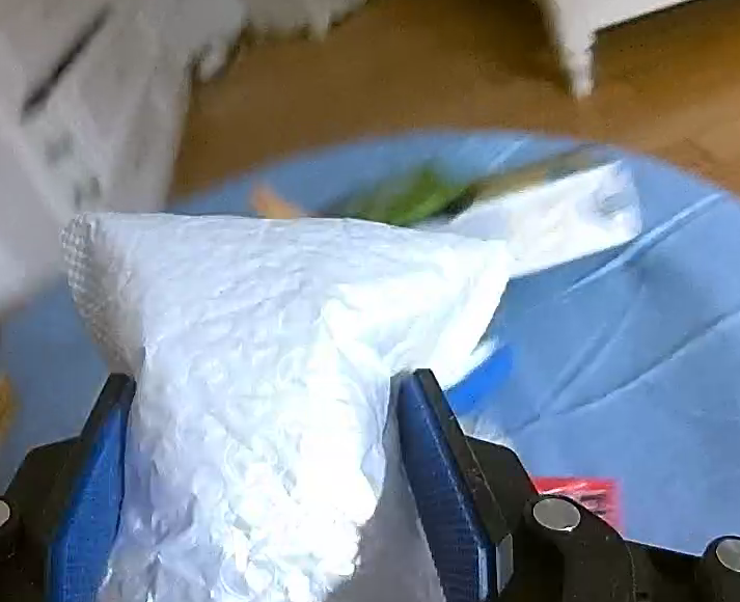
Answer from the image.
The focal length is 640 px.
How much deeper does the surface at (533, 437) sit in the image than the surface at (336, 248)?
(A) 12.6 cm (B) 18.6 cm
(A) 12.6 cm
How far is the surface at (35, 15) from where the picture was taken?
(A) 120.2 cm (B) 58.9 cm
(A) 120.2 cm
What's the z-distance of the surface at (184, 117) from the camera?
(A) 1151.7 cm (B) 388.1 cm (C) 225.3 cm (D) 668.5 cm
(C) 225.3 cm
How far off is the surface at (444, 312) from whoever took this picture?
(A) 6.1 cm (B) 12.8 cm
(B) 12.8 cm
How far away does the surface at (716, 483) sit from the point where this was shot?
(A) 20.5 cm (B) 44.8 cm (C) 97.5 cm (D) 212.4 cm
(A) 20.5 cm
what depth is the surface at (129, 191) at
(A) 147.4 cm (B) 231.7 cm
(A) 147.4 cm
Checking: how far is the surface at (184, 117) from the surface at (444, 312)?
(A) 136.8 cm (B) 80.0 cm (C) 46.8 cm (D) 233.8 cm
(D) 233.8 cm
